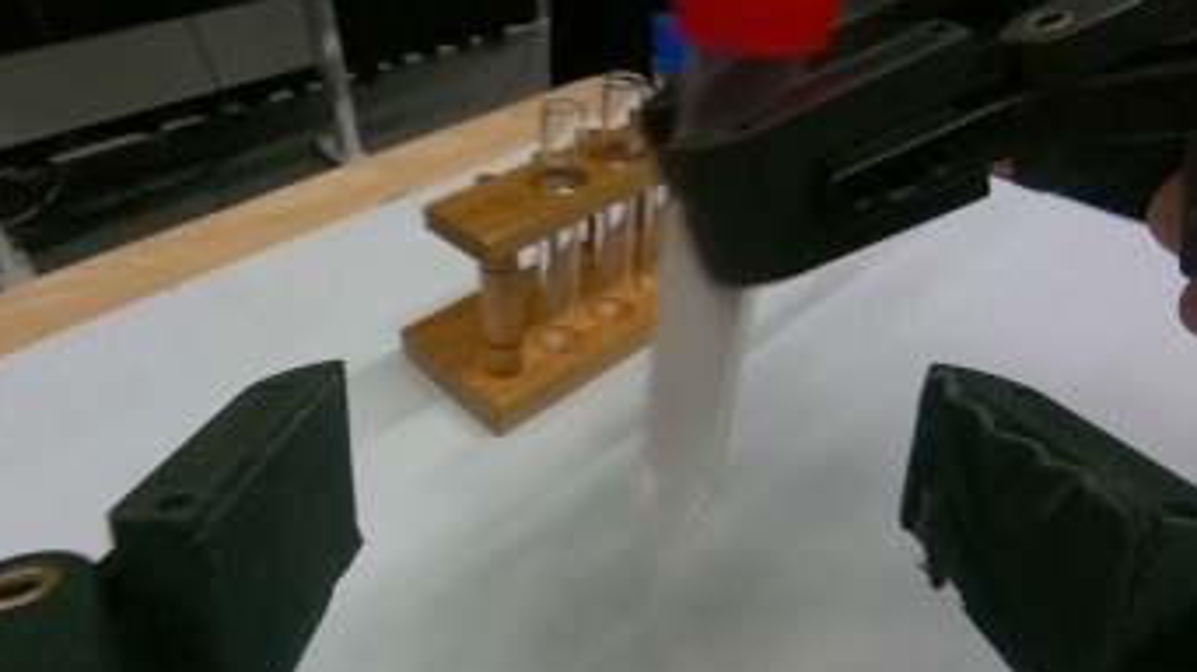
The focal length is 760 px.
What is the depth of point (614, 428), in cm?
29.6
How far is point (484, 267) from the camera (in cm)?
26.5
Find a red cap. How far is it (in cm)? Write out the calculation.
Position in the image: (754, 5)
Endpoints: (673, 8), (834, 8)
Size in the image = 834 - 673 = 161 px
Actual size ≈ 2.0 cm
Distance = focal length * actual size / size in the image = 760 * 2.0 / 161 = 9.4 cm
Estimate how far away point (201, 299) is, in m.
0.365
